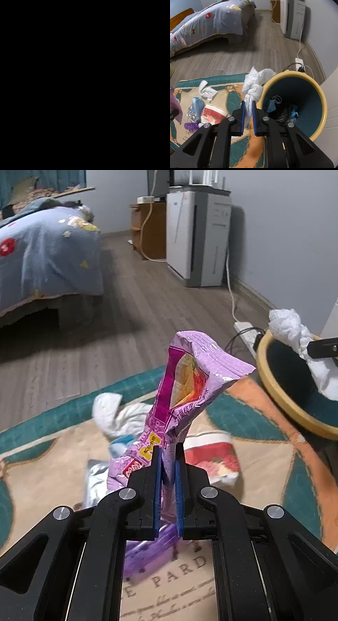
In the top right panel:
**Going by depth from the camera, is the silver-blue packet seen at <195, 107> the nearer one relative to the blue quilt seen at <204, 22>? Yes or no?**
yes

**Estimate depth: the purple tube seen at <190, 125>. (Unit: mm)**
Somewhere near 194 millimeters.

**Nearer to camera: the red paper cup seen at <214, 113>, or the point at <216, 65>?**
That's the red paper cup seen at <214, 113>.

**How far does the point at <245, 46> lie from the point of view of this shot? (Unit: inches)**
I'd estimate 31.3 inches.

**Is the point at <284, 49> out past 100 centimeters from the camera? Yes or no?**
no

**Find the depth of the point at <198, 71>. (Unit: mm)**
About 690 millimeters.

